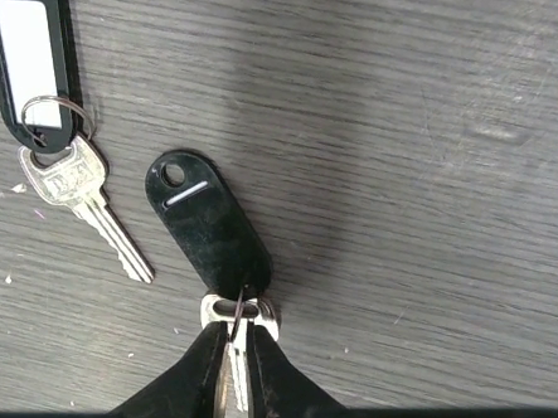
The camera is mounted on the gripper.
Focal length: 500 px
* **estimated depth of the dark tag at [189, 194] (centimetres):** 13.4
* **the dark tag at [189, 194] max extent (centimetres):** 4.8
